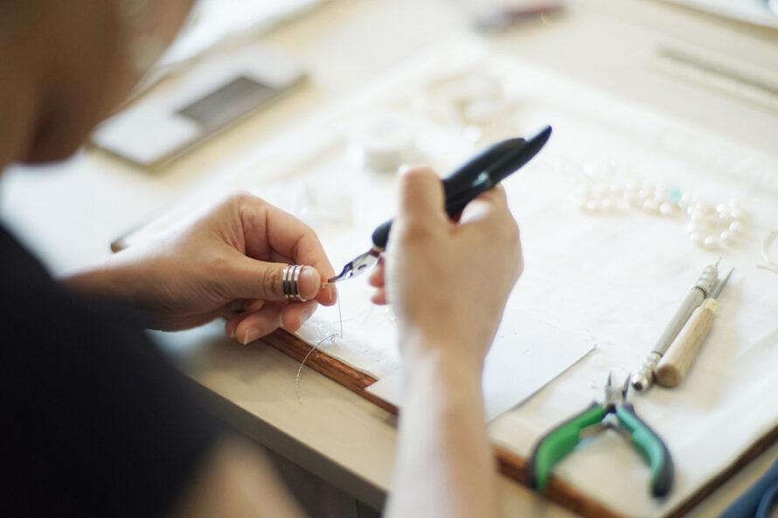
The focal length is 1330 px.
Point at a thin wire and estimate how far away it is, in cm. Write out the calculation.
Location: (317, 347)
Opposite edges: (295, 394), (339, 297)
Span in pixels = √((339 - 295)² + (394 - 297)²) = 107 px
Physical span ≈ 7.5 cm
Depth = focal length × physical span / span in pixels = 1330 × 7.5 / 107 = 93.2 cm
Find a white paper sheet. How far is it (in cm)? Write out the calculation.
Location: (510, 363)
Opposite edges: (381, 398), (589, 342)
Span in pixels = √((589 - 381)² + (398 - 342)²) = 215 px
Physical span ≈ 14.6 cm
Depth = focal length × physical span / span in pixels = 1330 × 14.6 / 215 = 90.3 cm
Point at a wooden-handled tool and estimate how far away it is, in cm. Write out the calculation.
Location: (688, 341)
Opposite edges: (662, 385), (731, 270)
Span in pixels = √((731 - 662)² + (385 - 270)²) = 134 px
Physical span ≈ 8.9 cm
Depth = focal length × physical span / span in pixels = 1330 × 8.9 / 134 = 88.3 cm
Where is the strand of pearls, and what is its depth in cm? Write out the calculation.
Location: (661, 204)
Opposite edges: (577, 182), (743, 229)
Span in pixels = √((743 - 577)² + (229 - 182)²) = 173 px
Physical span ≈ 13.5 cm
Depth = focal length × physical span / span in pixels = 1330 × 13.5 / 173 = 103.8 cm
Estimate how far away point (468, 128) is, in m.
1.17
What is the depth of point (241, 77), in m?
1.29
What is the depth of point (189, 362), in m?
0.94
